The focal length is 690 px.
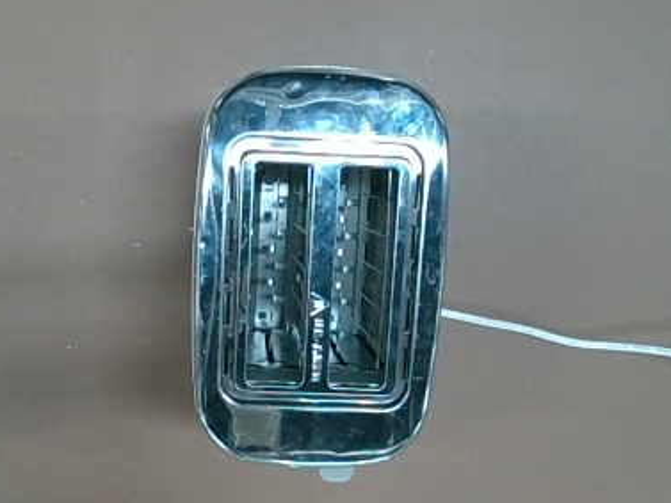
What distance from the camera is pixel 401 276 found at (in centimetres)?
43.8

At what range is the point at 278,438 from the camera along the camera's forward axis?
428 mm

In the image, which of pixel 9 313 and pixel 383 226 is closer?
pixel 383 226

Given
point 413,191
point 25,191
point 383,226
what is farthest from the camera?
point 25,191

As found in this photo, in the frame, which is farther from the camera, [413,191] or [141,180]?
[141,180]

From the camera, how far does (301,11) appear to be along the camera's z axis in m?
0.580

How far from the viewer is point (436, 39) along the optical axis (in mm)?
597

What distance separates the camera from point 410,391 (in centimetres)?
44.3

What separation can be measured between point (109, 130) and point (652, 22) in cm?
47.0

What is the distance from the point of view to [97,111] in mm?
567

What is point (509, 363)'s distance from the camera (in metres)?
0.636

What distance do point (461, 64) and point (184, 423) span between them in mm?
396

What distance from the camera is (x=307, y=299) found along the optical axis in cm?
42.6

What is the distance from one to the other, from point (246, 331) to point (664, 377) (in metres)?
0.429

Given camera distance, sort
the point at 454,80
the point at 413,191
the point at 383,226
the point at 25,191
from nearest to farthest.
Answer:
the point at 413,191, the point at 383,226, the point at 25,191, the point at 454,80

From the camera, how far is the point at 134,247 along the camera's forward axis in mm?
583

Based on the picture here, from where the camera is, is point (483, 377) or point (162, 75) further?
point (483, 377)

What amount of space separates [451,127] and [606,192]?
0.150 metres

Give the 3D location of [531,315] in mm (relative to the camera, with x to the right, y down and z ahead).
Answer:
(174, 58, 633)

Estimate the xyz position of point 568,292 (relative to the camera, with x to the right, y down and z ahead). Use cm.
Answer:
(20.7, 3.7, 63.5)

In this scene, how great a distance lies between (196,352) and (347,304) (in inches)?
5.48

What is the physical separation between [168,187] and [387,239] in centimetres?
22.2

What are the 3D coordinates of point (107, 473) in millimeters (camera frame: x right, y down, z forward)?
(-207, 202, 601)
